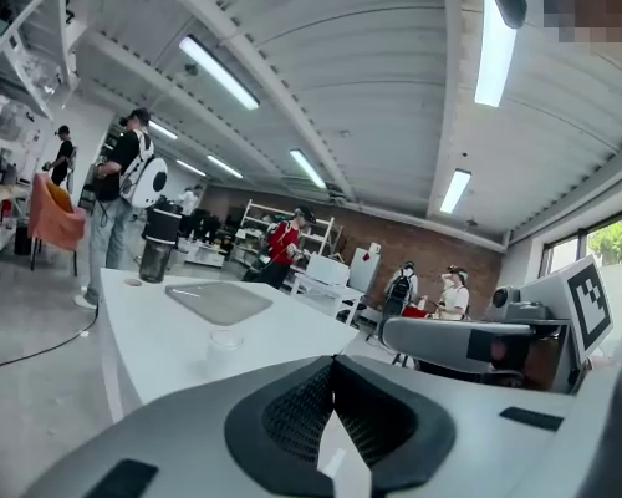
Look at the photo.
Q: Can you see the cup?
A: Yes.
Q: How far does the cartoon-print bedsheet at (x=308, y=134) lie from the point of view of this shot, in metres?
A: No cartoon-print bedsheet in view, so I can't say.
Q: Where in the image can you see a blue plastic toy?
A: No blue plastic toy in view, so I can't say.
